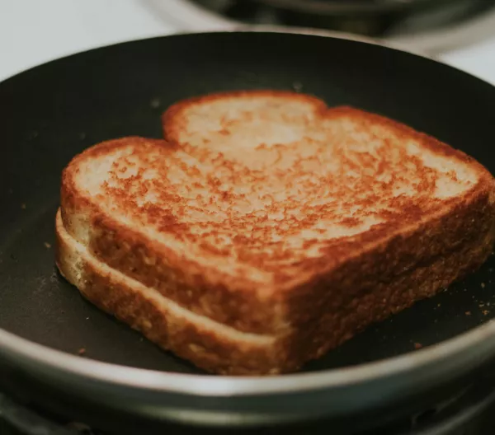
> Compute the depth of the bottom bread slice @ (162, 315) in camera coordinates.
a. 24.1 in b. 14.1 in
b.
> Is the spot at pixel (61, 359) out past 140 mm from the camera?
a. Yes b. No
a.
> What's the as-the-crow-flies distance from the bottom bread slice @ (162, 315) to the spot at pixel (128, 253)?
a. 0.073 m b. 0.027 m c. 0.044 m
b.
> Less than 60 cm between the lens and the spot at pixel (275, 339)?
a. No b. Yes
b.
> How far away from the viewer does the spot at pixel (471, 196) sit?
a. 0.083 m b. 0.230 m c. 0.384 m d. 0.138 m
c.
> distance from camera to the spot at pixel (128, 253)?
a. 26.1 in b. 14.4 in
b.
